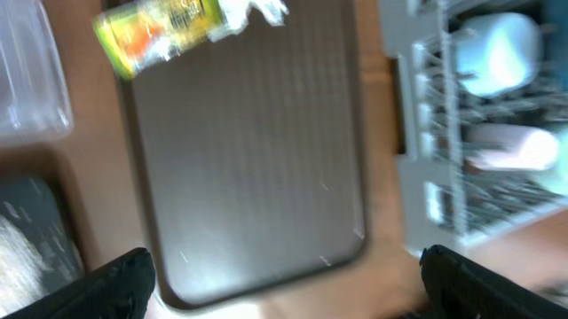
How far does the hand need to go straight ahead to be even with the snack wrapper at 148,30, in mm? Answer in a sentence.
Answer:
The snack wrapper at 148,30 lies ahead of the gripper tips, along the gripper axis, by 258 mm.
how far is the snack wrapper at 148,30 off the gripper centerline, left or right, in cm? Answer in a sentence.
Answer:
To line the gripper up with the snack wrapper at 148,30, it needs to move 14.4 cm left.
